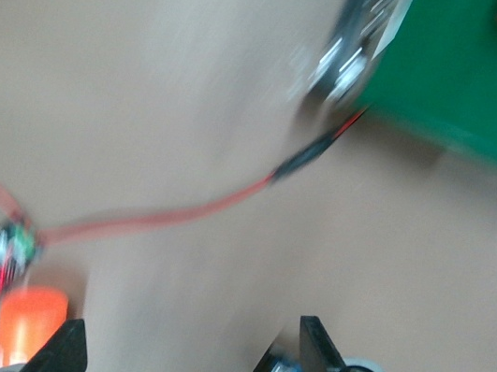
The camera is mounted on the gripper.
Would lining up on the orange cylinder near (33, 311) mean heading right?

no

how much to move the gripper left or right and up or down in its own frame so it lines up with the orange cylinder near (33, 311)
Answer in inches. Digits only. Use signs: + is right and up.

(-4.9, -1.4)

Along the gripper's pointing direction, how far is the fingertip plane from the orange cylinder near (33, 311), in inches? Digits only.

3.8

